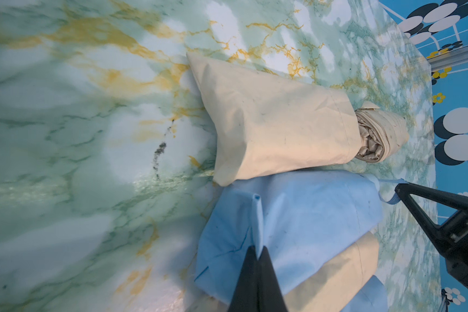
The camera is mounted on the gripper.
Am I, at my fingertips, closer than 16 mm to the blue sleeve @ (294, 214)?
Nope
